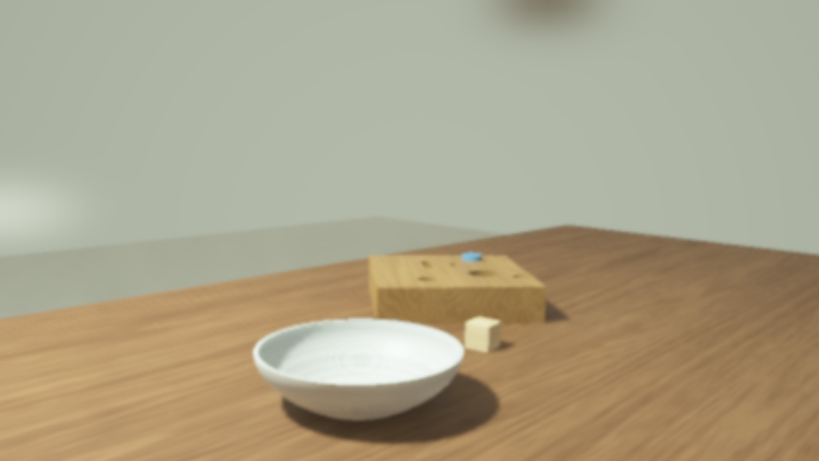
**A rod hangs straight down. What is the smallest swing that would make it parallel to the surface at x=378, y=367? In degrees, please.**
58°

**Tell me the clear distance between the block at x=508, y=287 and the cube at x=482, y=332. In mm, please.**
66 millimetres

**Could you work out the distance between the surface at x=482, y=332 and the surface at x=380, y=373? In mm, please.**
133 millimetres

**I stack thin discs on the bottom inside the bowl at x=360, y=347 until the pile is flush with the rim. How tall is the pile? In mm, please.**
41 millimetres

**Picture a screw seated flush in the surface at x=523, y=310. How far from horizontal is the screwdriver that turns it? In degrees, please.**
0°

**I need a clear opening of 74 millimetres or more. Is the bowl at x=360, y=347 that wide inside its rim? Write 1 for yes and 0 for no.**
1

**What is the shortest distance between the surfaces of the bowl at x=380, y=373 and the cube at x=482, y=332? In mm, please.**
94 millimetres

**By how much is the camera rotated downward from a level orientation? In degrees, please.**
8°

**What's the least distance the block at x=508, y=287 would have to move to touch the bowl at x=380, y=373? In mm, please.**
139 millimetres

